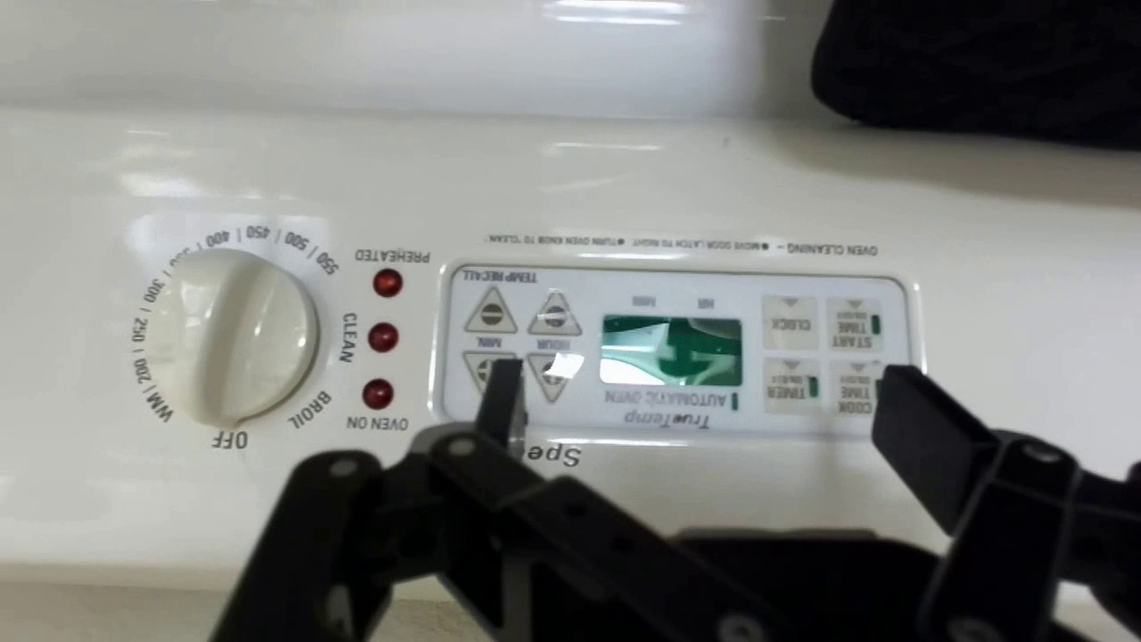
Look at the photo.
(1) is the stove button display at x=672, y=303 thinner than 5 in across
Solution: yes
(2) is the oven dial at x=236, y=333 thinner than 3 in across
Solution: yes
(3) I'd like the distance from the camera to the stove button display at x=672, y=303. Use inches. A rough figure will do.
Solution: 8 in
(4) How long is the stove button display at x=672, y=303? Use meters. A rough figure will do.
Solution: 0.15 m
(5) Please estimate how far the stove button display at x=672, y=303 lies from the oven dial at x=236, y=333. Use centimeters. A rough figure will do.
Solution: 13 cm
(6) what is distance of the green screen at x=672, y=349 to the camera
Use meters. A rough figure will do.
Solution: 0.21 m
